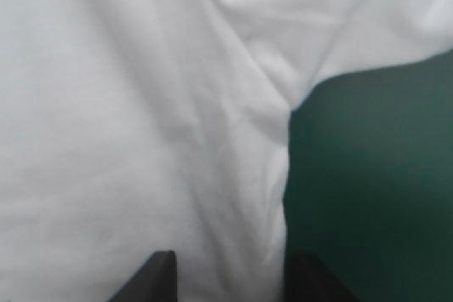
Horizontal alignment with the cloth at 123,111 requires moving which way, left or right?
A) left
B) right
A

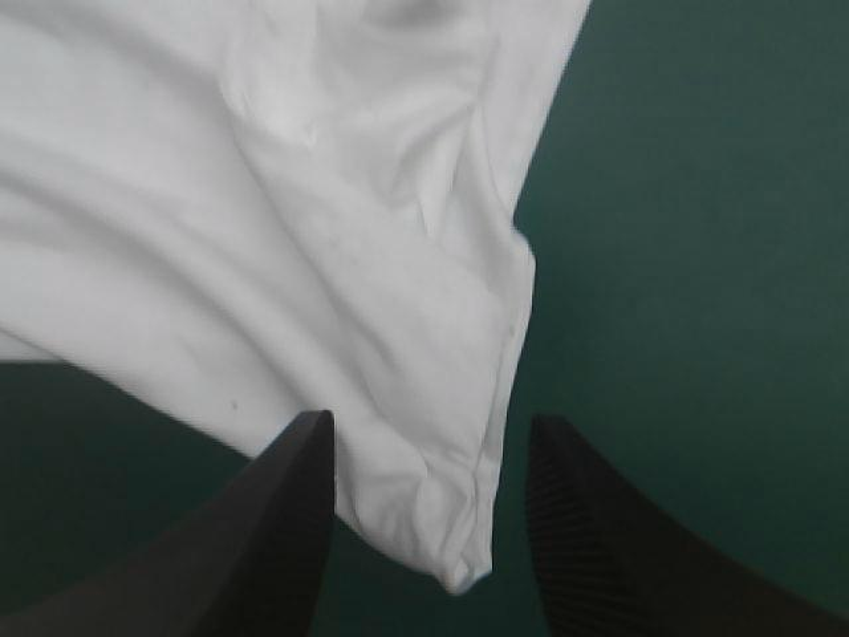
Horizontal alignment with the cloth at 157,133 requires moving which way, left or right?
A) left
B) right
A

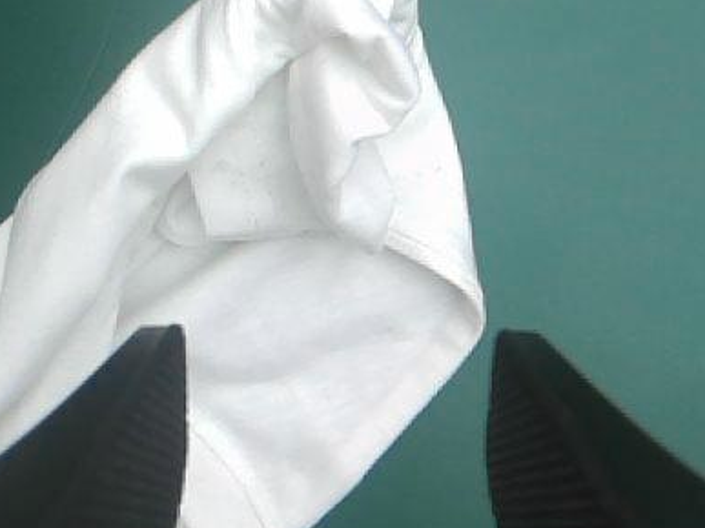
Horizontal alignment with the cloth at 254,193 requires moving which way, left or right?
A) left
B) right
A

